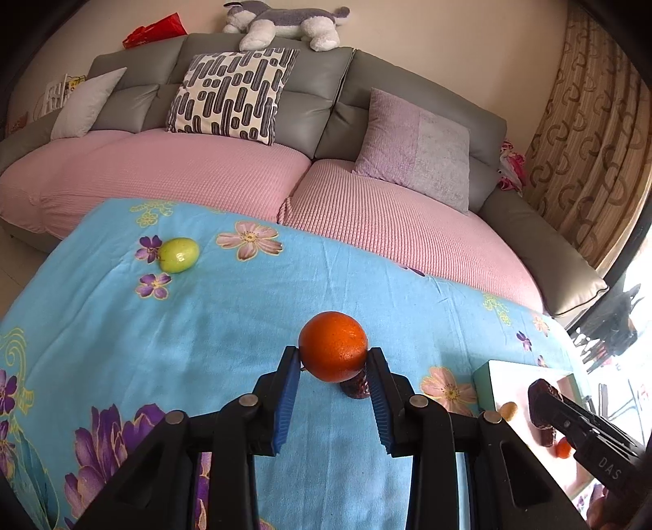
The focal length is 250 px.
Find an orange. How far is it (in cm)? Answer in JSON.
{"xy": [333, 345], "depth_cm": 10.8}
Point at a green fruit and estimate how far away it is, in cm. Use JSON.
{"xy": [179, 252], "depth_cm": 23.3}
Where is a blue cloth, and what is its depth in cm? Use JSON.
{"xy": [193, 365], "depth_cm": 18.4}
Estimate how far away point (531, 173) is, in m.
0.975
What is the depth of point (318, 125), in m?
0.766
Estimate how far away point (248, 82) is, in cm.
54.7
